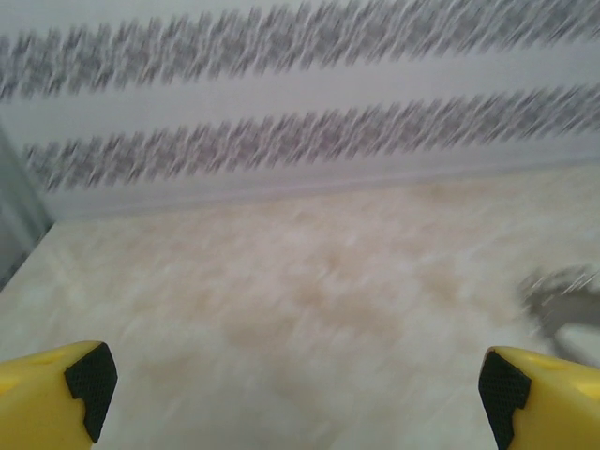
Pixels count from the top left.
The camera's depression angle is 35°.
